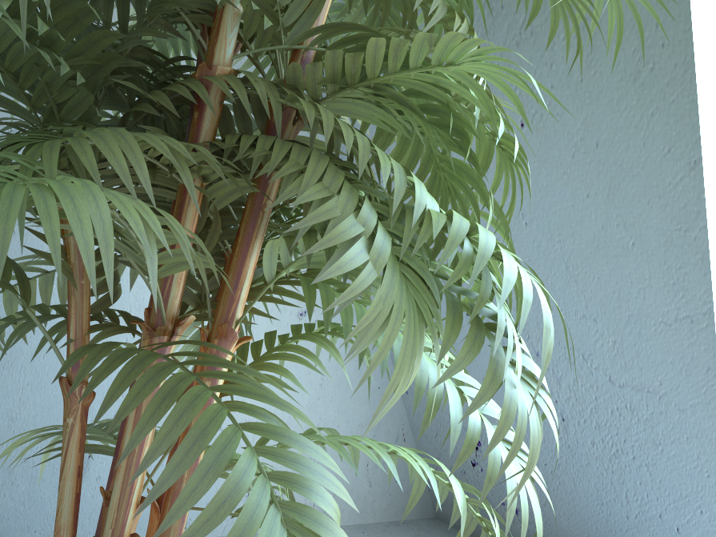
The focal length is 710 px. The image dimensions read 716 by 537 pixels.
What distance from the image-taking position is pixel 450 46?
0.61 metres

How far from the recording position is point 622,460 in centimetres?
188

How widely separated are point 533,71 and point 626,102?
8.9 inches

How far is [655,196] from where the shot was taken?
4.84 feet

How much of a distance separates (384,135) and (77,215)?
469mm

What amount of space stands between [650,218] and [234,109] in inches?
43.1

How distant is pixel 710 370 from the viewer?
157 cm

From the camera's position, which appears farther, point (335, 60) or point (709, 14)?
point (709, 14)

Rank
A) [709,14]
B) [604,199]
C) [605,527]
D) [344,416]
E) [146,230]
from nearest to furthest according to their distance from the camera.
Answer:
[146,230] → [709,14] → [604,199] → [605,527] → [344,416]

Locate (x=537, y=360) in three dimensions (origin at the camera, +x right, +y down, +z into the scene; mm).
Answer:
(495, 254, 1947)

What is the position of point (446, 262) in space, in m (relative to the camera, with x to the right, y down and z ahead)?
(0.26, -0.02, 2.03)

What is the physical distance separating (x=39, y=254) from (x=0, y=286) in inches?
2.2

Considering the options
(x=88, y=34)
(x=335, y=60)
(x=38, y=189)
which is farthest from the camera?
(x=335, y=60)

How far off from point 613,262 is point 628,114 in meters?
0.36

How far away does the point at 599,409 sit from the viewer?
73.2 inches

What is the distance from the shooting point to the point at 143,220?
1.57ft

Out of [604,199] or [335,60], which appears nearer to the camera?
[335,60]

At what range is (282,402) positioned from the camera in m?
0.58

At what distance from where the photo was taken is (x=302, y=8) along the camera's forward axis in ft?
2.32

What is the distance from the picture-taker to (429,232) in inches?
22.1

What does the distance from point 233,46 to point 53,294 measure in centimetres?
120

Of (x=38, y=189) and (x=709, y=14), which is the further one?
(x=709, y=14)

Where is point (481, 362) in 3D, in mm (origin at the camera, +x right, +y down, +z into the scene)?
(370, 281, 2122)
